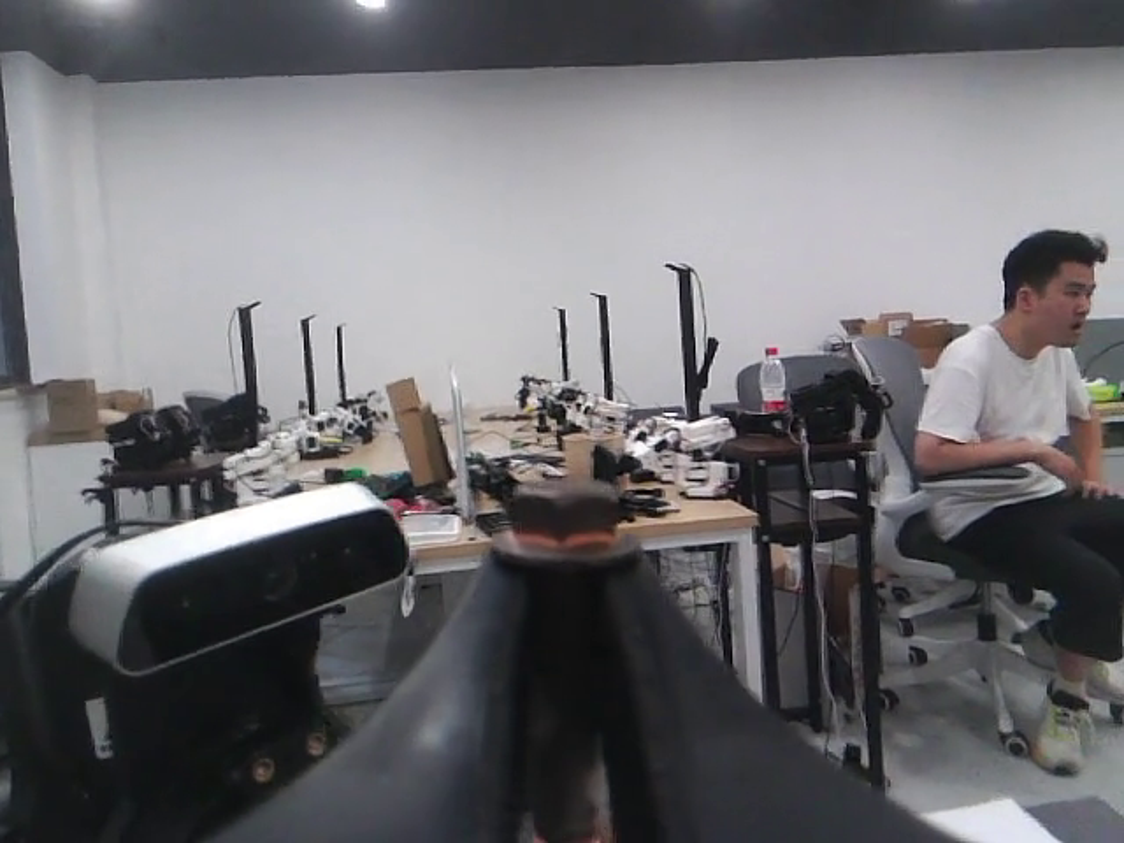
[request] what's the real distance the cardboard box seen at (72, 399) to the sleeve seen at (954, 399)
In cm, please. Number only.
[reply] 360
[request] Camera distance of the sleeve seen at (954, 399) in cm? Number only.
[reply] 216
[request] What is the longest measurement of the sleeve seen at (954, 399) in cm? Number only.
[reply] 19
[request] Let's figure out how wide the sleeve seen at (954, 399) is. In cm, please. Number only.
[reply] 13
[request] Estimate the cardboard box seen at (72, 399)'s real width, not how big it looks in the image. In cm, please. Number only.
[reply] 21
